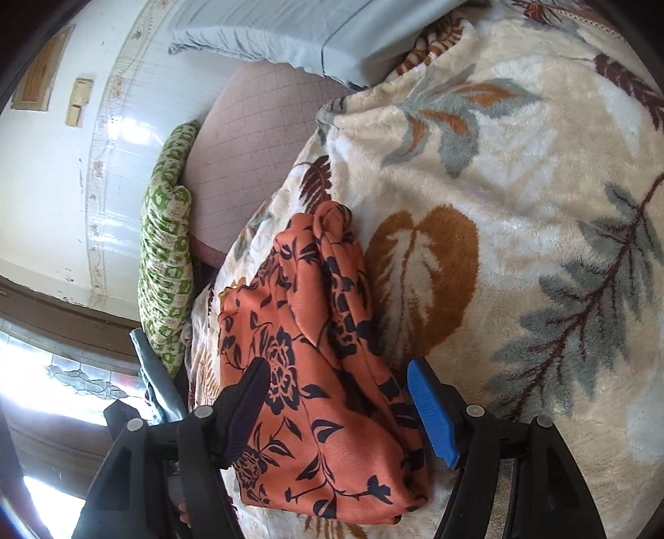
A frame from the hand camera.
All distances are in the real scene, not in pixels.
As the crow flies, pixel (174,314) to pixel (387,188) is 596 mm.
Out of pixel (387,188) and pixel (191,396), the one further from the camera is pixel (191,396).
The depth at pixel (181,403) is 607 mm.
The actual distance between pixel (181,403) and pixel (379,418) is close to 733 mm.
